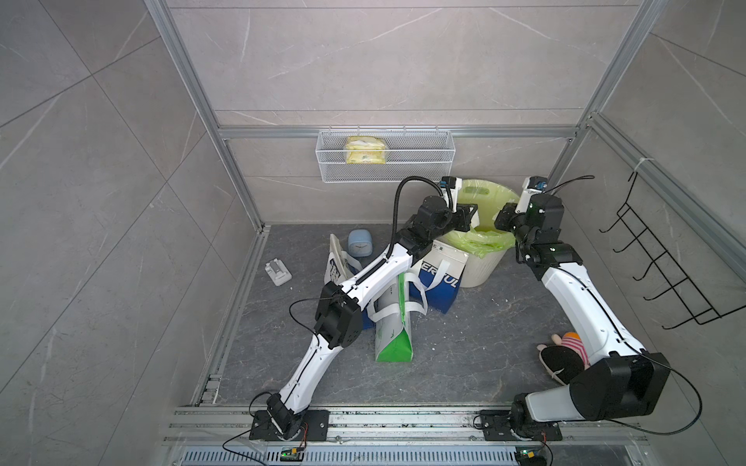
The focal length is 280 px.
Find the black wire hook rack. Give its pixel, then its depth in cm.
(670, 270), 67.7 cm
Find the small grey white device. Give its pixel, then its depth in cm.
(276, 270), 106.0 cm
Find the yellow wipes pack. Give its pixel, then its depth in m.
(361, 150), 0.886 m
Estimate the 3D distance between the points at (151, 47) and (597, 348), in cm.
113.3
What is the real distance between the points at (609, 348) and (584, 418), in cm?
12.7
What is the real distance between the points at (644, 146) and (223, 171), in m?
1.283
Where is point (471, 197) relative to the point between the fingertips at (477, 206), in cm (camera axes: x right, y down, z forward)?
3.5, -5.5, 16.2
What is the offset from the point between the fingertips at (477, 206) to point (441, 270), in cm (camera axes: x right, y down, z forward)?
-9.6, 18.3, 2.3
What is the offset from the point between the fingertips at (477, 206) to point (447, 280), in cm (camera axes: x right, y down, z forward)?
-7.7, 21.7, 4.2
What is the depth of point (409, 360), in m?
0.850
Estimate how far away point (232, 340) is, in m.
0.912
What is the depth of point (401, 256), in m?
0.650
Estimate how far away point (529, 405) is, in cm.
64.3
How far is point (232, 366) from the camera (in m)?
0.863
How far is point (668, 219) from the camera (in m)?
0.680
